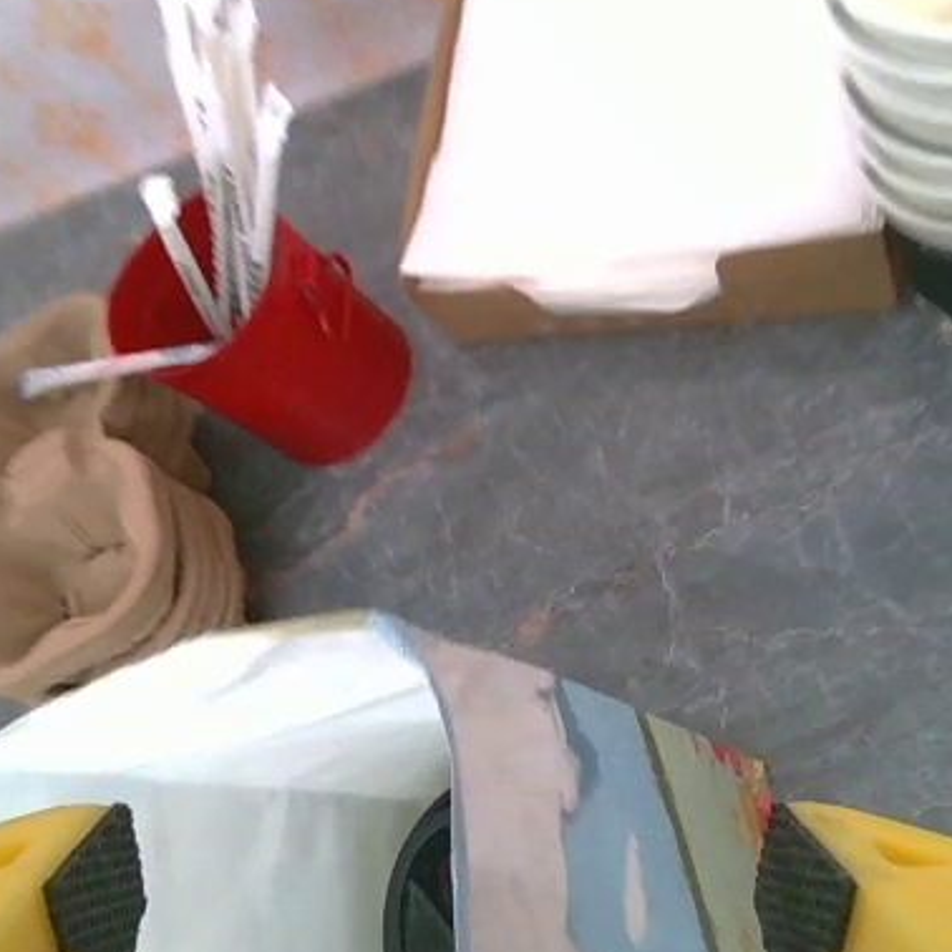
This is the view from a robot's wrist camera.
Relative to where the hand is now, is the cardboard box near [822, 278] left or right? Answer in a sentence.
Aligning the TCP with the cardboard box near [822, 278] requires a shift to the right.
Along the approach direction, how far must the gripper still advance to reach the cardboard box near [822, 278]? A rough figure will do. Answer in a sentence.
The remaining forward travel before the fingers are even with the cardboard box near [822, 278] is 31cm.
